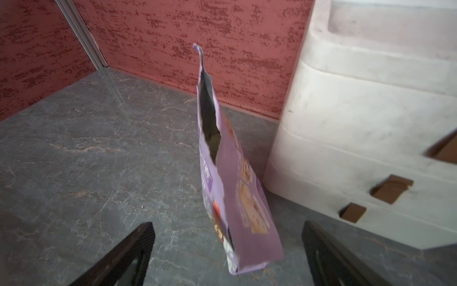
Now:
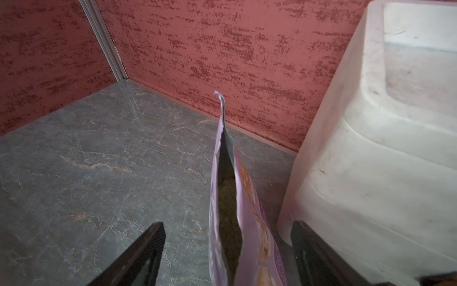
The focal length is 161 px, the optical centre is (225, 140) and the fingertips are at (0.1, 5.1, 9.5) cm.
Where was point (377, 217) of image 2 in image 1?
[333, 141]
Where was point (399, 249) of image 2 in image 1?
[352, 167]
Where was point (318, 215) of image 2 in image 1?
[292, 154]
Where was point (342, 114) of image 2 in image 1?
[299, 57]
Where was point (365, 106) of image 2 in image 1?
[312, 42]
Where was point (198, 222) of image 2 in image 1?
[193, 185]
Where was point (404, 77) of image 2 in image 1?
[350, 25]
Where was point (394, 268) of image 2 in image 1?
[352, 186]
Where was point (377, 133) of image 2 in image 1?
[321, 62]
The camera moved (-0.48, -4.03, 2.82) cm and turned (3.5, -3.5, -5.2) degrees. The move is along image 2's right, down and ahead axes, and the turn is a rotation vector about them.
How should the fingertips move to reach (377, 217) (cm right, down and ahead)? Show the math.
Match in image 1: (333, 141)
Lens distortion: small, but non-square pixels can throw off triangulation
Estimated depth ≈ 14.3 cm
Right of the camera ≈ 13.5 cm
Down from the camera ≈ 6.4 cm
From the fingertips = (right, down, depth) − fingertips = (13.5, 6.4, 14.3) − (0.1, 5.1, 9.5) = (13.4, 1.3, 4.8) cm
Between the fingers? no
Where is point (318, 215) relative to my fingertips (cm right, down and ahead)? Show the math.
Match in image 1: (292, 154)
Lens distortion: small, but non-square pixels can throw off triangulation
Estimated depth ≈ 18.3 cm
Right of the camera ≈ 10.6 cm
Down from the camera ≈ 8.0 cm
From the fingertips = (right, down, depth) − fingertips = (10.6, 8.0, 18.3) − (0.1, 5.1, 9.5) = (10.5, 2.9, 8.8) cm
Between the fingers? no
